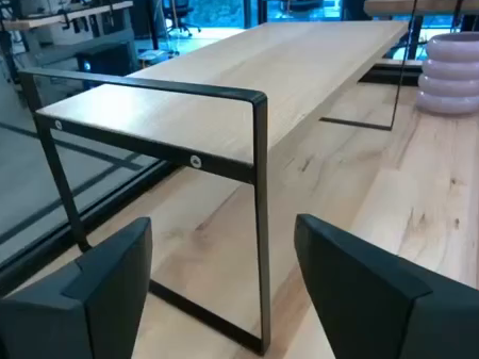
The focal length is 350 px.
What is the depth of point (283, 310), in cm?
26.3
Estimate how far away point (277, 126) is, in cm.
20.3
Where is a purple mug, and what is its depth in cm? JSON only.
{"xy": [461, 51], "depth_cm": 47.5}
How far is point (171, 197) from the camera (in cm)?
41.3
